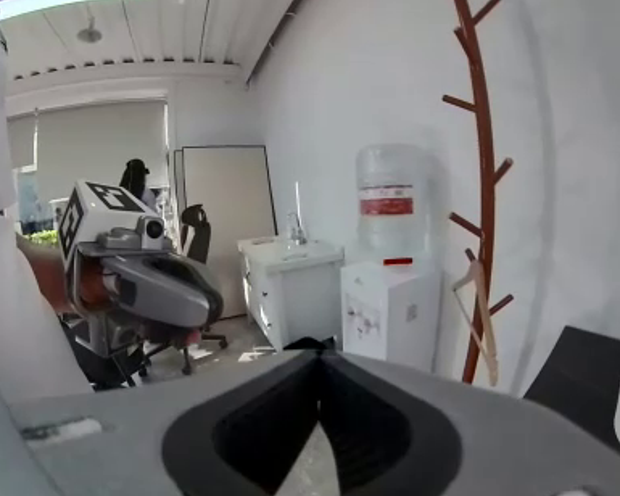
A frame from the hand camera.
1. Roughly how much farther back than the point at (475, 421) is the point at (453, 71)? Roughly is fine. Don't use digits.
Twenty-three inches.
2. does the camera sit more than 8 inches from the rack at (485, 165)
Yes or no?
Yes.
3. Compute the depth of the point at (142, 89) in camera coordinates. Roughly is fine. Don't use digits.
Ninety inches.
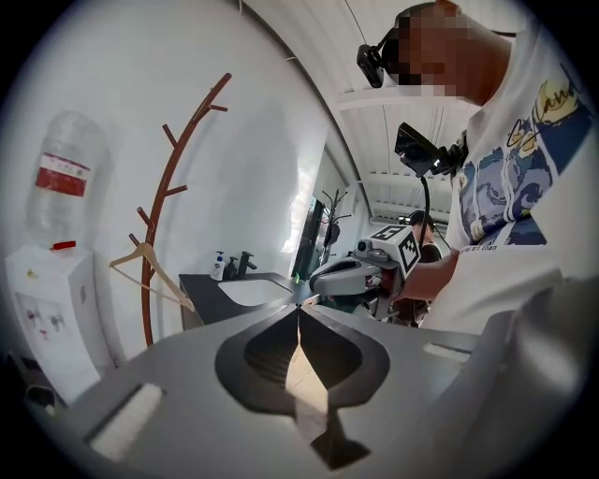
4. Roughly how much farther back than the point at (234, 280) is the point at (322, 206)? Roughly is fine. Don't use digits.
Fifty-six inches.
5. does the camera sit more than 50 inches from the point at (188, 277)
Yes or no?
No.
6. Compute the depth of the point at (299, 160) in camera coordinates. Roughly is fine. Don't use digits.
Forty-nine inches.
